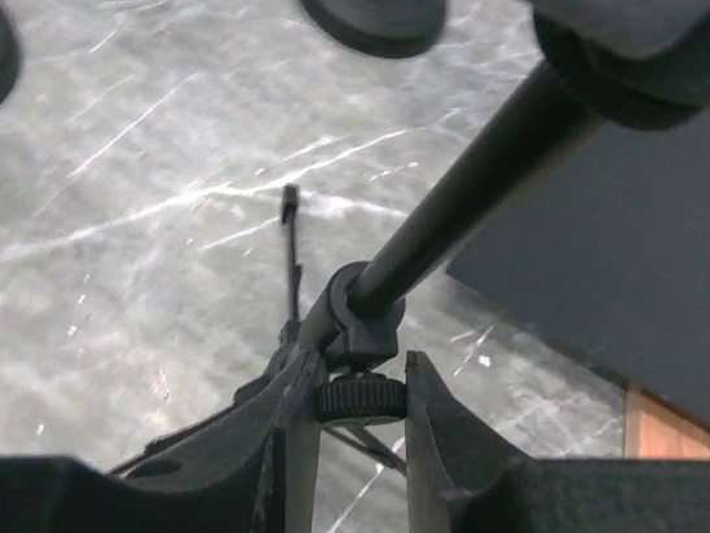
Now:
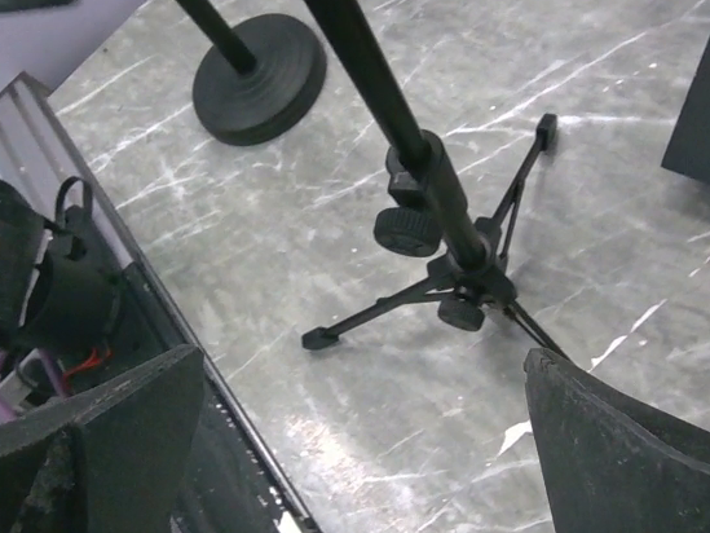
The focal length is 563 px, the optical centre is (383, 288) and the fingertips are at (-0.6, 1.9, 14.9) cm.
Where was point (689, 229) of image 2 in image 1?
[451, 329]
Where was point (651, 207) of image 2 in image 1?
[419, 305]
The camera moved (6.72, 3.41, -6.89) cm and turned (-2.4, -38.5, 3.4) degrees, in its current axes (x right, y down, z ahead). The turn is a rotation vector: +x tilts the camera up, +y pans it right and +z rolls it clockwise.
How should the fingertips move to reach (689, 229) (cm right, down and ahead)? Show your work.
In image 1: (451, 329)
Lens distortion: small
Corrected for the turn = (451, 329) rotated by (2.4, 38.5, -3.4) degrees = (956, 296)
Shift in x = 956 - 689 = 267 px
Pixels from centre = 956 - 383 = 573 px
Depth = (focal length × move right - pixels from centre × move ahead) / shift = (563 × 6.72 - 573 × (-6.89)) / 267 = (3783.36 - (-3947.97)) / 267 = 7731.33 / 267 = 29.0 cm
Right of the camera ≈ 15.9 cm
Down from the camera ≈ -3.1 cm
From the fingertips = (right, down, depth) - fingertips = (15.9, -3.1, 29.0) - (-0.6, 1.9, 14.9) = (16.5, -5.0, 14.1) cm
Between the fingers? no
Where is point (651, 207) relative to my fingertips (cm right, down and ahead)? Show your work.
In image 1: (419, 305)
Lens distortion: small
Corrected for the turn = (419, 305) rotated by (2.4, 38.5, -3.4) degrees = (893, 265)
Shift in x = 893 - 651 = 242 px
Pixels from centre = 893 - 383 = 510 px
Depth = (focal length × move right - pixels from centre × move ahead) / shift = (563 × 6.72 - 510 × (-6.89)) / 242 = (3783.36 - (-3513.9)) / 242 = 7297.26 / 242 = 30.2 cm
Right of the camera = (x - centre x) × depth / focal length = (651 - 383) × 30.2 / 563 = 14.4 cm
Down from the camera = (y - centre y) × depth / focal length = (207 - 288) × 30.2 / 563 = -4.3 cm
From the fingertips = (right, down, depth) - fingertips = (14.4, -4.3, 30.2) - (-0.6, 1.9, 14.9) = (15.0, -6.2, 15.3) cm
Between the fingers? no
